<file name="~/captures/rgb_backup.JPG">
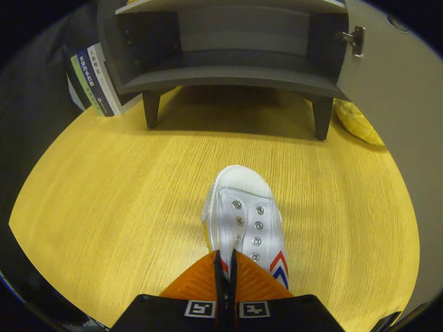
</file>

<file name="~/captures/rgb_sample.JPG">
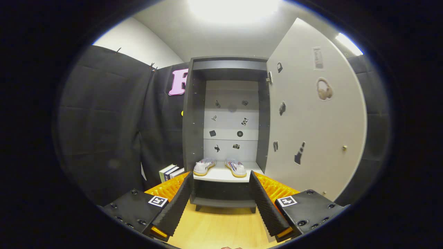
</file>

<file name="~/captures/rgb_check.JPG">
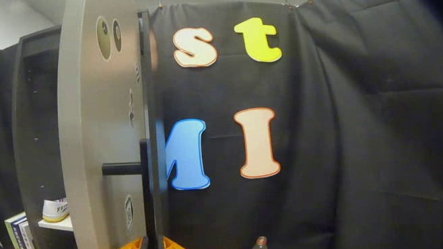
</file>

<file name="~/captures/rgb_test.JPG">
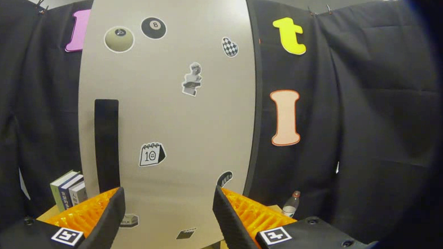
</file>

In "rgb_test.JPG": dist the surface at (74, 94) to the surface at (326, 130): 130 cm
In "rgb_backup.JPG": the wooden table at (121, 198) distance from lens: 23 cm
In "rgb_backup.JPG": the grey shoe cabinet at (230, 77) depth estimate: 21 cm
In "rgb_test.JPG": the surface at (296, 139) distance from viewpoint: 94 cm
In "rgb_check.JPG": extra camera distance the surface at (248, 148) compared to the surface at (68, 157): 53 cm
